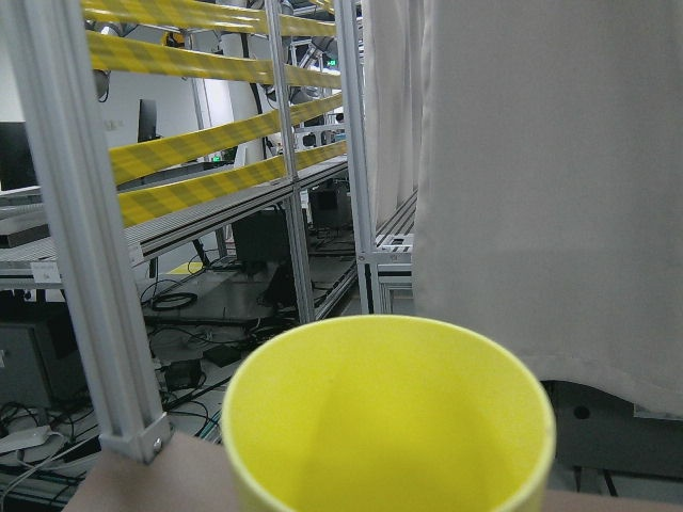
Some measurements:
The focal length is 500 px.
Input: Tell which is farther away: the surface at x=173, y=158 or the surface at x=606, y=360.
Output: The surface at x=173, y=158.
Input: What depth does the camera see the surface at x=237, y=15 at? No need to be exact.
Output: Roughly 6 ft.
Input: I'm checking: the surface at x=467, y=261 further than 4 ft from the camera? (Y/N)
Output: N.
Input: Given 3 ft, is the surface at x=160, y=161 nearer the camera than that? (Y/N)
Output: N.
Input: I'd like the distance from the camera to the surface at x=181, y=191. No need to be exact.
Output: Roughly 5 ft.
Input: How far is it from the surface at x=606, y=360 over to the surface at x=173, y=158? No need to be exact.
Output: Roughly 4 ft.
